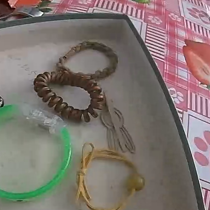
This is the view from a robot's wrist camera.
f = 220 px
Quick sanity check: the grey tray at (137, 99) more than 400 millimeters out from the camera? Answer: No.
Depth of the point at (183, 10) from the viewer? Answer in a sentence. Answer: From where the picture was taken, the point at (183, 10) is about 332 millimeters away.
Please compare the point at (175, 148) and the point at (84, 98) and say which is nearer to the camera. Answer in a sentence. Answer: Of the point at (84, 98) and the point at (175, 148), the one nearer the lens is the point at (175, 148).
Which is further into the scene, the point at (76, 1) or the point at (147, 79)? Answer in a sentence. Answer: Of the point at (76, 1) and the point at (147, 79), the one sitting further away is the point at (76, 1).
depth of the point at (152, 93)
Answer in a sentence. Answer: The range from the camera to the point at (152, 93) is 198 millimeters.
The point at (81, 72) — depth? Answer in a sentence. Answer: Judging by eye, the point at (81, 72) is 201 millimeters from the camera.
How far apart, point to point, are the point at (152, 93) and the grey tray at (137, 99)? Answer in a sentence. Answer: The vector from the point at (152, 93) to the grey tray at (137, 99) has a length of 16 millimeters.
